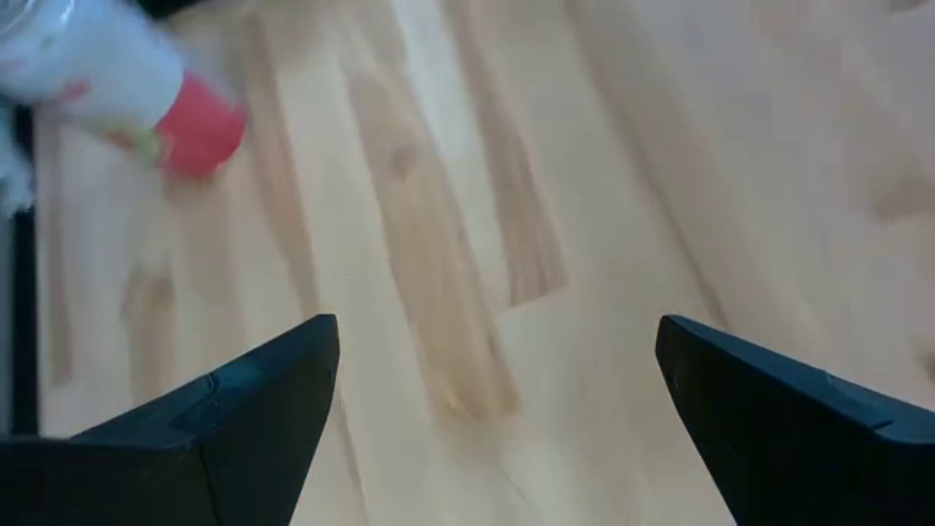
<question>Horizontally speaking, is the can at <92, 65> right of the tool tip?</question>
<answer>No.</answer>
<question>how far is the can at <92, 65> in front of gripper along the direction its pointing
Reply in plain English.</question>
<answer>Estimated 12.7 cm.</answer>
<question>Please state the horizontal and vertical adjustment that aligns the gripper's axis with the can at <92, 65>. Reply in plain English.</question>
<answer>It's 17.4 cm to the left and 6.3 cm up in the gripper's frame.</answer>
